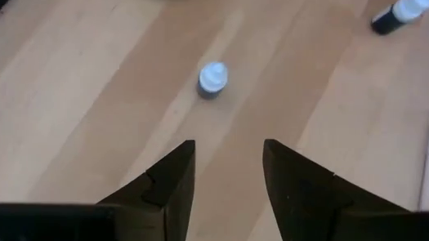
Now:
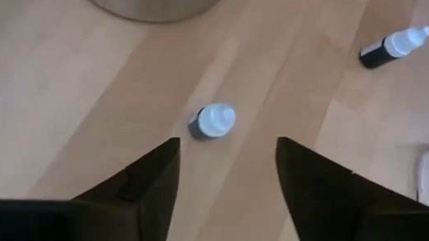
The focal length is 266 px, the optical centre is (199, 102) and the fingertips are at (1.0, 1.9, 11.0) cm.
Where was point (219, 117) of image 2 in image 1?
[212, 72]
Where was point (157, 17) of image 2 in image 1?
out of view
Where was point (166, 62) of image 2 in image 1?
[180, 30]
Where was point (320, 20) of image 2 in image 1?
out of view
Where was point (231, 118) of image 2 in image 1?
[222, 70]
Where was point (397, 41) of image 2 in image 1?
[406, 4]
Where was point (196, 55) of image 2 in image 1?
[206, 24]
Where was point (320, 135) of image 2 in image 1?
[322, 99]
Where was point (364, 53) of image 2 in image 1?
[375, 19]
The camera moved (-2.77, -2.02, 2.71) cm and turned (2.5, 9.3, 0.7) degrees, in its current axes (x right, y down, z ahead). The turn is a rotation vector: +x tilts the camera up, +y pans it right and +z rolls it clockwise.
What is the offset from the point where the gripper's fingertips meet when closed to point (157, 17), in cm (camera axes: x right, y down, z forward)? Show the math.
Match in image 1: out of view, so can't triangulate
Depth ≈ 18.0 cm
Right of the camera = (x − centre x) × depth / focal length = (157 − 199) × 18.0 / 266 = -2.8 cm
Down from the camera = (y − centre y) × depth / focal length = (17 − 102) × 18.0 / 266 = -5.8 cm
From the fingertips = (right, down, depth) − fingertips = (-2.8, -5.8, 18.0) − (1.0, 1.9, 11.0) = (-3.8, -7.7, 7.0) cm
Between the fingers? no
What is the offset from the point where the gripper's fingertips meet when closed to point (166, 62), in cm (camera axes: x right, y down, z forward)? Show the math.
Match in image 1: (180, 30)
Lens distortion: small
Without the rotation = (180, 30) rotated by (-2.5, -9.3, -0.7) degrees = (135, 41)
Disparity in x = 135 − 166 = -31 px
Pixels from centre = 135 − 199 = -64 px
Depth = (focal length × move right − pixels from centre × move ahead) / disparity = (266 × (-2.77) − (-64) × 2.71) / (-31) = (-736.82 − (-173.44)) / (-31) = -563.38 / (-31) = 18.2 cm
Right of the camera = (x − centre x) × depth / focal length = (166 − 199) × 18.2 / 266 = -2.3 cm
Down from the camera = (y − centre y) × depth / focal length = (62 − 102) × 18.2 / 266 = -2.7 cm
From the fingertips = (right, down, depth) − fingertips = (-2.3, -2.7, 18.2) − (1.0, 1.9, 11.0) = (-3.3, -4.6, 7.2) cm
Between the fingers? no
